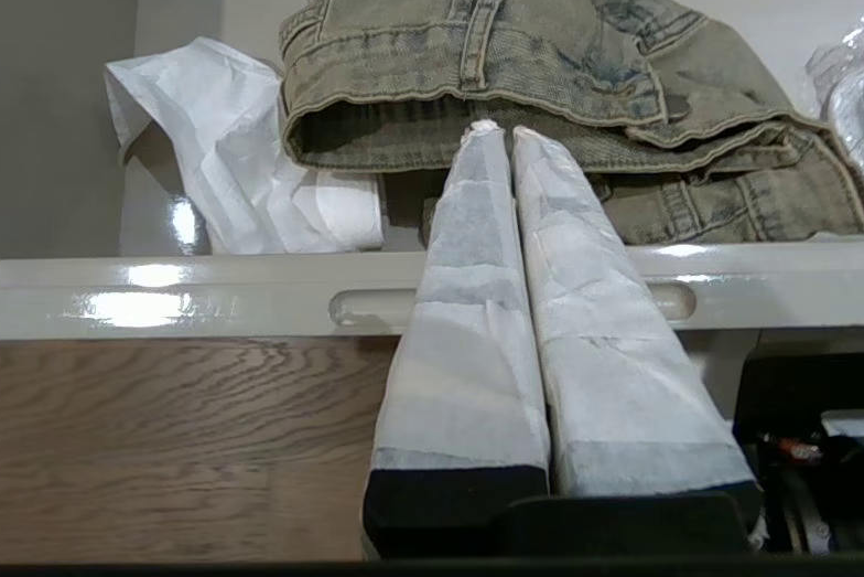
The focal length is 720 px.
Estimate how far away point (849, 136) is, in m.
0.446
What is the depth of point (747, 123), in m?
0.314
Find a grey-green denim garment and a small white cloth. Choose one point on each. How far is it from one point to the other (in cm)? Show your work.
Grey-green denim garment: at (522, 35), depth: about 32.8 cm
Small white cloth: at (278, 206), depth: about 40.0 cm
Gap in the image plane: about 15.1 cm
Depth gap = 40.0 - 32.8 = 7.2 cm
Distance = sqrt(gap in the image plane^2 + depth gap^2) = sqrt(15.1^2 + 7.2^2) = 16.7 cm
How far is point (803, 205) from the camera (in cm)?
29.2
